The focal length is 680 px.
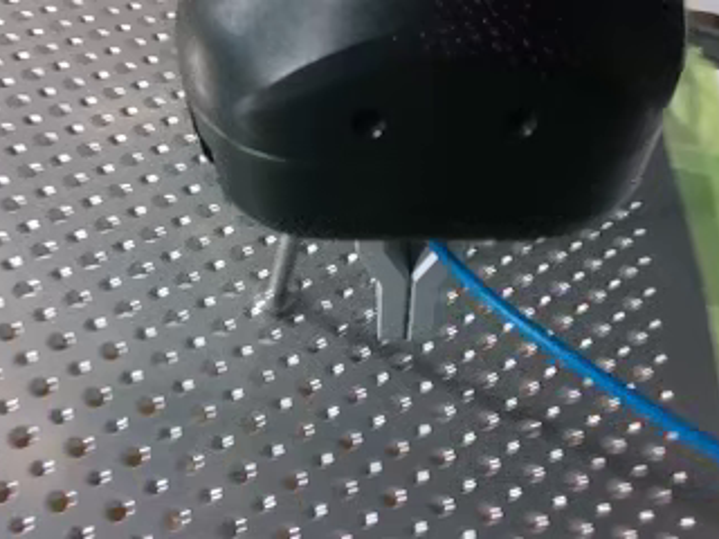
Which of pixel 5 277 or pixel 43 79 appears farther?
pixel 43 79

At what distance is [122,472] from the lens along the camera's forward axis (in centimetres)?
24.8

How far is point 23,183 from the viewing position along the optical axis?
307 millimetres

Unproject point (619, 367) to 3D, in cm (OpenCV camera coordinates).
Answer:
(12.5, 4.7, 32.9)

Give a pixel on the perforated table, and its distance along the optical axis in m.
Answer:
(41,337), 0.269 m

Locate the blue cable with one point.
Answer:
(592, 376)

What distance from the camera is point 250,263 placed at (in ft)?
1.022

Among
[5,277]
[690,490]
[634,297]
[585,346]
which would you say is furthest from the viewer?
[634,297]

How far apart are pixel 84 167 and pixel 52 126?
0.094ft

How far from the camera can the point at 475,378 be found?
0.307 meters

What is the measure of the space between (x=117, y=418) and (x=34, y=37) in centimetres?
21.7

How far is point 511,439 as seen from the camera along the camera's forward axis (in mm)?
294

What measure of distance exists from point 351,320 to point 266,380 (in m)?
0.050

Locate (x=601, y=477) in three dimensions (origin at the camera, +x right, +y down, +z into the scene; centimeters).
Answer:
(10.5, 9.0, 29.5)

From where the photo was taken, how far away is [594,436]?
1.000 ft

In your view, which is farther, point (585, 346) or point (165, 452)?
point (585, 346)

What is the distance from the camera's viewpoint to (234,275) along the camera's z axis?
0.306 m

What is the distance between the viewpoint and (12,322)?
270 mm

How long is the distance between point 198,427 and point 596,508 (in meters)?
0.168

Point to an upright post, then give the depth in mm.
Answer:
(281, 272), 283 mm
